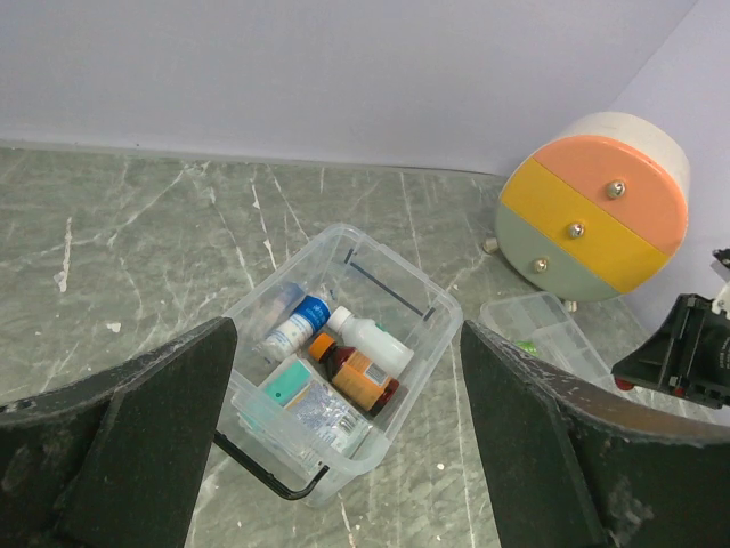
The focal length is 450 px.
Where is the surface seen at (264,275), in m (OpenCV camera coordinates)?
(-0.122, -0.001, 0.546)

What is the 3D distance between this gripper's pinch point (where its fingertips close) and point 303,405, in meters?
0.289

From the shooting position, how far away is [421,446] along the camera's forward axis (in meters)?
0.475

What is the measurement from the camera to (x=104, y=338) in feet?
1.418

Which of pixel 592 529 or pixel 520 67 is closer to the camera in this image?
pixel 592 529

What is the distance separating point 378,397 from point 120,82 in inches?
19.38

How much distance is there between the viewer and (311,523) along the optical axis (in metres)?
0.393

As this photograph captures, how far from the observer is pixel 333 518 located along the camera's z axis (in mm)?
401

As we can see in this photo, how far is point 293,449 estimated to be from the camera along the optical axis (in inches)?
12.64

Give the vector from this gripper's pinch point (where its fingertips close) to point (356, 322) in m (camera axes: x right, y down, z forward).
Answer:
(-0.010, 0.032, 0.352)

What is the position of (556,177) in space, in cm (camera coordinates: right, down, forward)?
(25.9, -13.4, 60.0)

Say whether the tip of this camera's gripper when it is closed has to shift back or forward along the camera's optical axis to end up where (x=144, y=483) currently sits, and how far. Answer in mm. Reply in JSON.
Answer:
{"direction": "back", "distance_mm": 58}

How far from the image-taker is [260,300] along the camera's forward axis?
1.291 ft

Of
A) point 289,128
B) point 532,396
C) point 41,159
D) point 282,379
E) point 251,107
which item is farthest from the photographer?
point 289,128

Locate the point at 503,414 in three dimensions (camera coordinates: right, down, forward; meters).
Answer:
(0.034, 0.033, 0.107)

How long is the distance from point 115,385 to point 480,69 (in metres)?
0.745

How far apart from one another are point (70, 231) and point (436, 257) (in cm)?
47.6

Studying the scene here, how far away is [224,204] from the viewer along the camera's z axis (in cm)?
59.8

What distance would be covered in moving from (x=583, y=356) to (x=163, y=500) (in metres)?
0.670

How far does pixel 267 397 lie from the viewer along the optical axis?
32.4cm

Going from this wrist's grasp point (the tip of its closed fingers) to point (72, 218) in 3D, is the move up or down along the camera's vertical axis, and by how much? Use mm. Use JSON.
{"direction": "up", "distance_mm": 85}

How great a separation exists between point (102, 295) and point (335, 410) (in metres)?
0.271

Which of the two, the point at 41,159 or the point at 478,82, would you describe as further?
the point at 478,82

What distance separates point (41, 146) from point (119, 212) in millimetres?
143

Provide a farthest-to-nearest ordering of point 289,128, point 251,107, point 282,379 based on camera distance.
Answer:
point 289,128 → point 251,107 → point 282,379

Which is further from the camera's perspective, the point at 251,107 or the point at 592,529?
the point at 251,107

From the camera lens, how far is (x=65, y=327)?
0.426 m
